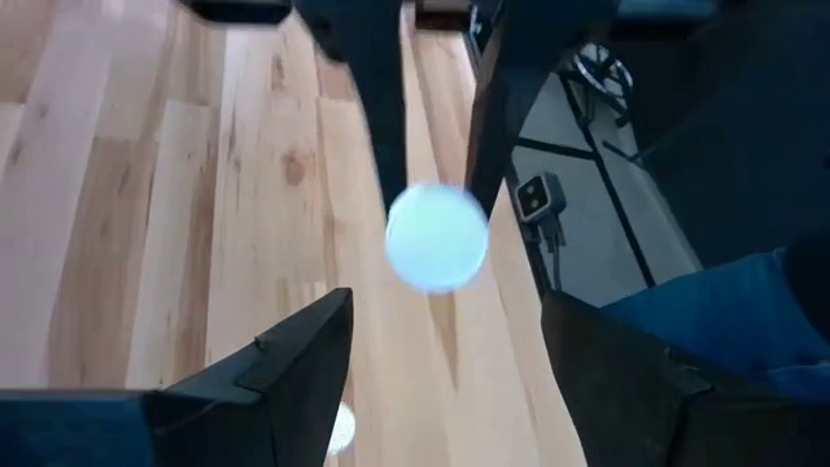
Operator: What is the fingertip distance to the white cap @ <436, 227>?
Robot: My estimate: 0.022 meters.
